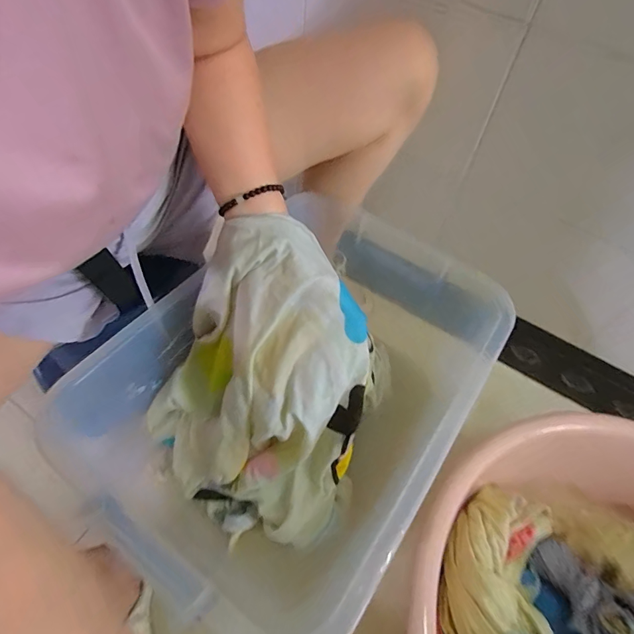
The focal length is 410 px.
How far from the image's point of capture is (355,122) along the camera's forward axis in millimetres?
490

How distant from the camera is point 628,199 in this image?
514mm

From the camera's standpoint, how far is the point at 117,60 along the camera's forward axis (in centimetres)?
21.6

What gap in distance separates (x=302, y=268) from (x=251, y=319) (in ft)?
0.22

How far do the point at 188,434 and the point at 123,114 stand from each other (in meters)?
0.41

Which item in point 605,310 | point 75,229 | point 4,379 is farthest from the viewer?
point 605,310

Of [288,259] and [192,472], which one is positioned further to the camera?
[192,472]

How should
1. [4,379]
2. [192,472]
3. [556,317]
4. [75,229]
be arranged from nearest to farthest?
1. [75,229]
2. [4,379]
3. [192,472]
4. [556,317]

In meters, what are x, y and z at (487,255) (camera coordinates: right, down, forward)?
(0.309, -0.111, 0.736)

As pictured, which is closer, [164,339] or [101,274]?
[101,274]

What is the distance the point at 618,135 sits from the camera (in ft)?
1.58

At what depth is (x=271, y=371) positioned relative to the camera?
396 mm

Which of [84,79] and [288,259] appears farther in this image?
[288,259]

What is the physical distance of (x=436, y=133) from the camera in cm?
59.9

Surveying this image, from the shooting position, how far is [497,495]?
0.58 meters

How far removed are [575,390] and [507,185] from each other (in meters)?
0.40

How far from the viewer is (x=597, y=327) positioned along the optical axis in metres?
0.64

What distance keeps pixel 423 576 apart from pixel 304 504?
0.511 feet

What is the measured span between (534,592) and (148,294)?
61.1 centimetres

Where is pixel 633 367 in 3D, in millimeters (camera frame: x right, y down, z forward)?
(499, 80, 639)

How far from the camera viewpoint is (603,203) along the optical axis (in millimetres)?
548

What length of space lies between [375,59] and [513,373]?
24.68 inches

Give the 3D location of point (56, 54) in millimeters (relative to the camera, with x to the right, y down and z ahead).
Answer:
(-119, -120, 185)
